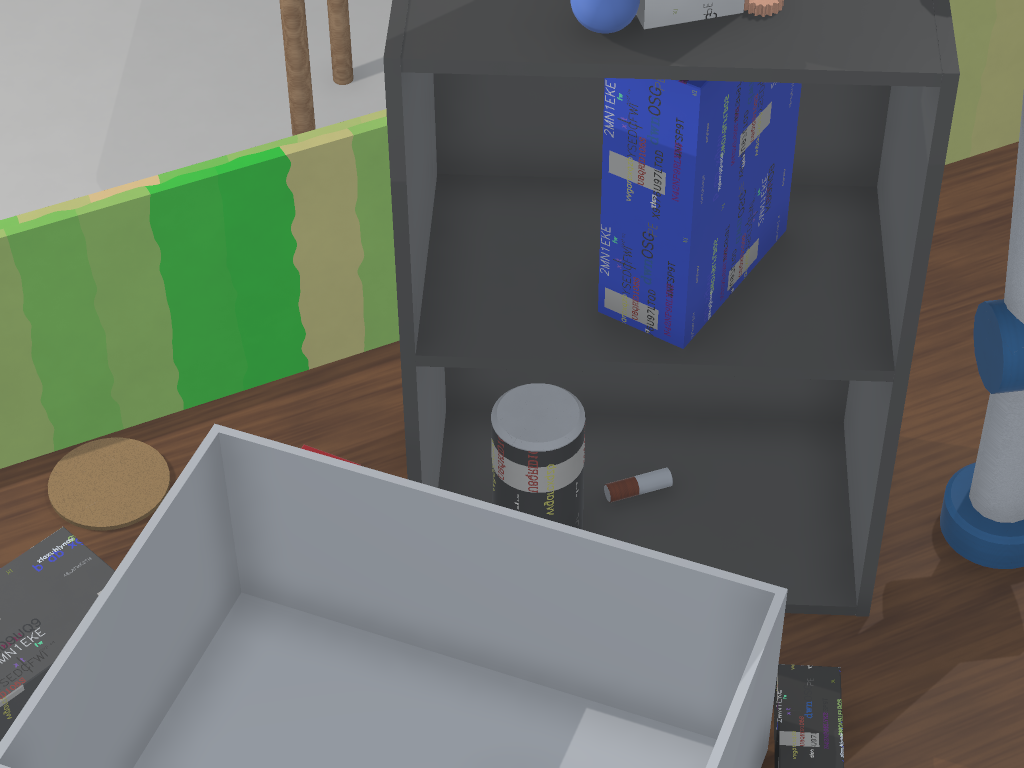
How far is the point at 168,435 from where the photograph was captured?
174.0 centimetres

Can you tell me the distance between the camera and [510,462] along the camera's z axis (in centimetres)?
156.8

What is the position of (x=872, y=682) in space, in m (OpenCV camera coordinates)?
(0.251, 0.208, 1.567)

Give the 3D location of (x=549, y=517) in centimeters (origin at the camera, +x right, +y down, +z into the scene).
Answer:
(2.7, 9.5, 160.1)

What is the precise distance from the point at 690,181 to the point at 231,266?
57.2cm

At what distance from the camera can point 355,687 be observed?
1563mm

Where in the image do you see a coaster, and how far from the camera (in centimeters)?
(108, 483), 169.9 centimeters

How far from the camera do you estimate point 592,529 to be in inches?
65.20

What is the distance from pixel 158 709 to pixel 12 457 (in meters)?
0.395

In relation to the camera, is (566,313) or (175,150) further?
(175,150)

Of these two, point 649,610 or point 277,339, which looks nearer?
point 649,610

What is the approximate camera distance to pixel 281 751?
1525mm

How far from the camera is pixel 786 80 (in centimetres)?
127.8

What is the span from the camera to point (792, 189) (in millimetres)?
1563

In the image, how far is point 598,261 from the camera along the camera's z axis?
1512 millimetres

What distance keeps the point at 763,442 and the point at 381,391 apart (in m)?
0.302

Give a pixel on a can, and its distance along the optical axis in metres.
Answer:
(539, 453), 1.552 metres

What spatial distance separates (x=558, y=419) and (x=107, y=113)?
1.617 m

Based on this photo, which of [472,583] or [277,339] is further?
[277,339]
